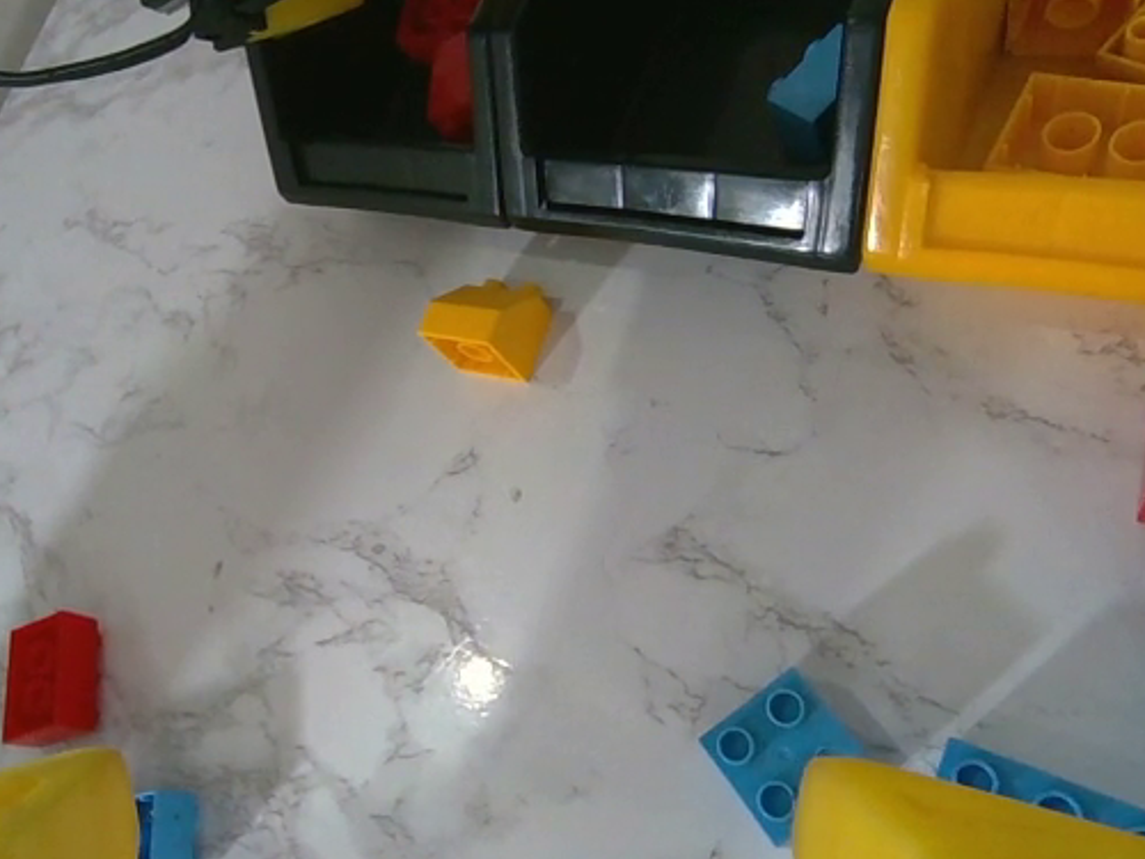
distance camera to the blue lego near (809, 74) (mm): 276
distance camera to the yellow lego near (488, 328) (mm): 304
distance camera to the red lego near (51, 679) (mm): 362
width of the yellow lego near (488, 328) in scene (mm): 45
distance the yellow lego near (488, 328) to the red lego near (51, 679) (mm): 227
